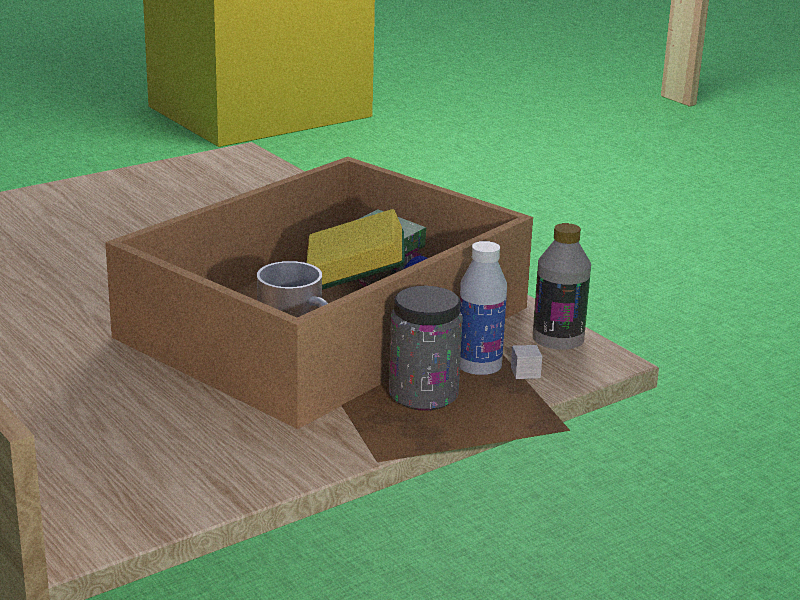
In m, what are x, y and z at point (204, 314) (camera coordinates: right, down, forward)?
(-0.208, 0.015, 1.506)

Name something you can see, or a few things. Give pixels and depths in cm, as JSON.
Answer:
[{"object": "jar", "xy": [425, 348], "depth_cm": 146.3}, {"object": "bottle", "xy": [483, 311], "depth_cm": 154.3}]

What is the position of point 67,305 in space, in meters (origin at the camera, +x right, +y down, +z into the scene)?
(-0.401, 0.007, 1.709)

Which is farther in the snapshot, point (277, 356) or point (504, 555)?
point (504, 555)

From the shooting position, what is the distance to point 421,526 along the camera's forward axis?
241.3 cm

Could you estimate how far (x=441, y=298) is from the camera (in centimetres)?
148.2

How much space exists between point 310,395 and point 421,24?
416.0 centimetres

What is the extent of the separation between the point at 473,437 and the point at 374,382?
5.67 inches

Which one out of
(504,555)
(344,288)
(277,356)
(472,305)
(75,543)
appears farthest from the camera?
(504,555)

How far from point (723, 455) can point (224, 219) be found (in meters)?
1.308

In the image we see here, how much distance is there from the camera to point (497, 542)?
7.799 feet

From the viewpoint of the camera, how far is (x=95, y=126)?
13.966 ft

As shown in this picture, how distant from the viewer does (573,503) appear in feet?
8.168

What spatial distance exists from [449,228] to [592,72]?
3291 millimetres

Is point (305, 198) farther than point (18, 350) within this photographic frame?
Yes

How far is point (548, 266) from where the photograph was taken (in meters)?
1.607

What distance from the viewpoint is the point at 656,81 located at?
15.902 ft

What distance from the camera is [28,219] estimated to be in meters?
1.949
